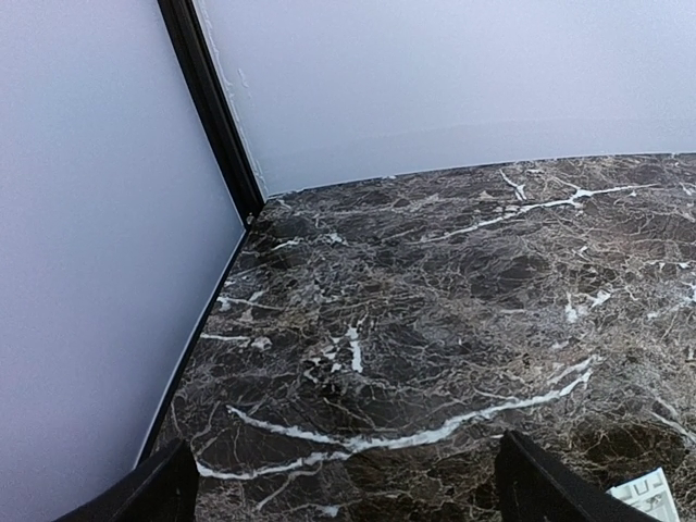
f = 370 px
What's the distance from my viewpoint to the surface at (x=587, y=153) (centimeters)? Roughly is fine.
Approx. 40 centimeters.
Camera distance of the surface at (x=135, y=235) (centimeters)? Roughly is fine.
Approx. 29 centimeters.
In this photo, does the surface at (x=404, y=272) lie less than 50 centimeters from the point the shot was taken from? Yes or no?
Yes.
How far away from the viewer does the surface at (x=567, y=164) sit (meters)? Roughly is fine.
Approx. 0.36 meters.
